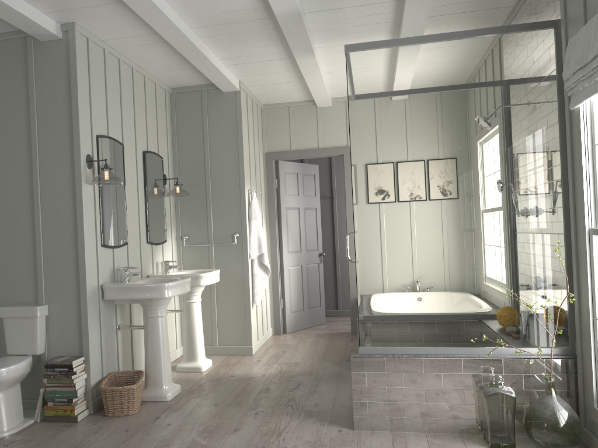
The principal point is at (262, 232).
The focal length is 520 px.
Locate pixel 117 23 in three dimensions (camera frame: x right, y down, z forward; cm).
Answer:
(-104, -150, 370)

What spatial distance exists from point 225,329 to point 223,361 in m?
0.37

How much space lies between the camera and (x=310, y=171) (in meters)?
6.71

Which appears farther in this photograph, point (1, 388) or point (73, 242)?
point (73, 242)

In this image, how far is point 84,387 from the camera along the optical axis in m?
3.63

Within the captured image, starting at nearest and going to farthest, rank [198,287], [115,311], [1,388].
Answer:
[1,388], [115,311], [198,287]

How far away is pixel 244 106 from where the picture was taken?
17.8ft

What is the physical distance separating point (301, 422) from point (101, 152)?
2424mm

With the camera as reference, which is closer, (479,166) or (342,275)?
(479,166)

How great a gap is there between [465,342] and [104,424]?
2370mm

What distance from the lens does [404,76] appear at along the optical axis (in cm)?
311

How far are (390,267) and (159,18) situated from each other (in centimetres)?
221

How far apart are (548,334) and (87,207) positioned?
10.2 ft

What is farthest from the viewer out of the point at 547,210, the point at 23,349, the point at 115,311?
the point at 115,311

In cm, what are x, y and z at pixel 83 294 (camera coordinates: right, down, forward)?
(-127, 44, 366)

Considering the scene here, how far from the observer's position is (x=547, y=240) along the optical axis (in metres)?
2.95

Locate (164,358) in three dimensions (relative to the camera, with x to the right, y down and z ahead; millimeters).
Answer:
(-753, 967, 3943)

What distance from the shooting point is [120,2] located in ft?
11.1

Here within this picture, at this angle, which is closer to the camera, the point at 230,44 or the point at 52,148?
the point at 52,148

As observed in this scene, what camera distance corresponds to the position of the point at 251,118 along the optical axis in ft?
18.7

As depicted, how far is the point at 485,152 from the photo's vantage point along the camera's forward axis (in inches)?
119

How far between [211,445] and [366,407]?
0.95 meters

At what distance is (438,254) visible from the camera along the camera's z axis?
10.1 feet
